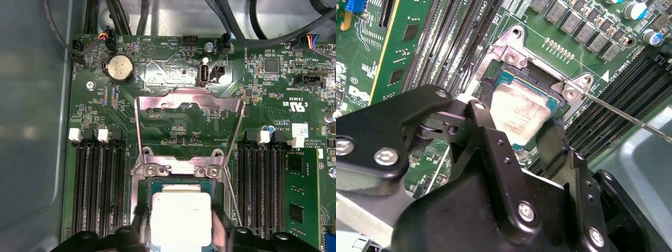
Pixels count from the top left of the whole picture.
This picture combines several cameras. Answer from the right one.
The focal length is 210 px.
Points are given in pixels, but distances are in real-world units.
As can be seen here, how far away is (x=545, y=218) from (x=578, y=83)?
97 mm

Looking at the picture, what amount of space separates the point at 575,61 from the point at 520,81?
0.037 metres

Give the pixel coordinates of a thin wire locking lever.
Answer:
(630,118)

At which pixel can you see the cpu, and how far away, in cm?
(520, 108), 14.5 cm

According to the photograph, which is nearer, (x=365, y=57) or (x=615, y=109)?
(x=615, y=109)

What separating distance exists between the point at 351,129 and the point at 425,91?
0.132 ft

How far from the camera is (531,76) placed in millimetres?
138

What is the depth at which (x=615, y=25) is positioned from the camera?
120 millimetres

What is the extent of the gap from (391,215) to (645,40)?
152 mm

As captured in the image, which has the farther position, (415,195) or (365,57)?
(415,195)

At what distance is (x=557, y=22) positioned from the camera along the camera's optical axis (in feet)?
0.381

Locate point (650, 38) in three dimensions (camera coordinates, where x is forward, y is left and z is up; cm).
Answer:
(11.7, -8.3, 4.9)

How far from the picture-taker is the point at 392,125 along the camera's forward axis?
2.85 inches

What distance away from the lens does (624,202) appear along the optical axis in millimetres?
97

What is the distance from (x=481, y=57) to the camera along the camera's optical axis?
0.133 m

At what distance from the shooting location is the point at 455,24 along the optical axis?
12.3 cm

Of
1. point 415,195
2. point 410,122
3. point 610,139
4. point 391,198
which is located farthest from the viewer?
point 415,195

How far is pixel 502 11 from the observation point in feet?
0.390

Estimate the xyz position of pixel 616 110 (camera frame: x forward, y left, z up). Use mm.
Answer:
(111, -61, 8)
